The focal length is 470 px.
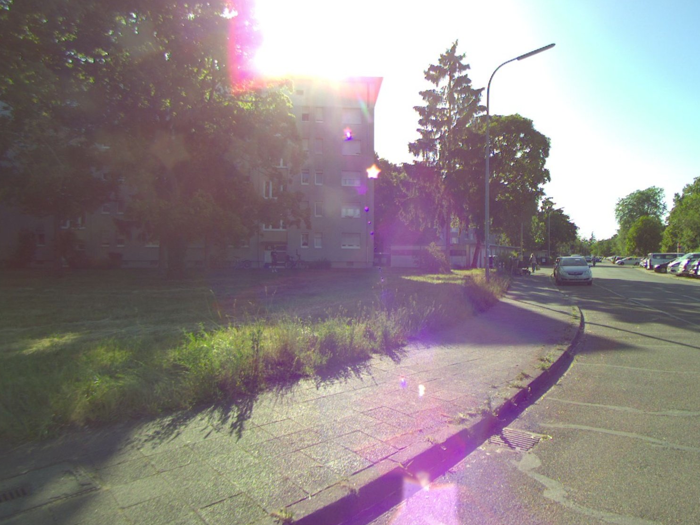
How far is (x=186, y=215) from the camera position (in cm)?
1690

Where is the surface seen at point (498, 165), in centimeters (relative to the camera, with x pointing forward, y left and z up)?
(3466, -1125, 702)

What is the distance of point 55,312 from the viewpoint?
34.7 ft

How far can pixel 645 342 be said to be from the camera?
819cm

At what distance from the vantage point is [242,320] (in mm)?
8894

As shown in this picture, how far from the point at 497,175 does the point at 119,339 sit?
3727cm

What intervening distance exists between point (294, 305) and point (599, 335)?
6.94 m

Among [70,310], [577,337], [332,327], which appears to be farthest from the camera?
[70,310]

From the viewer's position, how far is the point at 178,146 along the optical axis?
2252 cm

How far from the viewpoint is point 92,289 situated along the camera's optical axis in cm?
1944

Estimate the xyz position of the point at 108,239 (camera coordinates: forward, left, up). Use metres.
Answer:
(40.27, 20.09, 1.87)

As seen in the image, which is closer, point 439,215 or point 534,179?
point 439,215

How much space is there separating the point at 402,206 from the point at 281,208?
15675 millimetres

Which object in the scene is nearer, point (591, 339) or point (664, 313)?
point (591, 339)

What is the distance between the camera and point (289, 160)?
2547 centimetres

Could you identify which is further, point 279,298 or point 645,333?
point 279,298

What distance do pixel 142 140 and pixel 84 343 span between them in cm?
1545

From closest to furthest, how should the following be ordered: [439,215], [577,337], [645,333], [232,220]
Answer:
1. [577,337]
2. [645,333]
3. [232,220]
4. [439,215]

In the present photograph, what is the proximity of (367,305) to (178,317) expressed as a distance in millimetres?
4186

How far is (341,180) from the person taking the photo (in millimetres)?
41045

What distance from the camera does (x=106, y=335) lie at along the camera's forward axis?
7175 mm

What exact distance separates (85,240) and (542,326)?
40.0 m

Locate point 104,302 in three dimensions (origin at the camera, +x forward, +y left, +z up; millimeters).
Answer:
(12998, 6583, -1032)
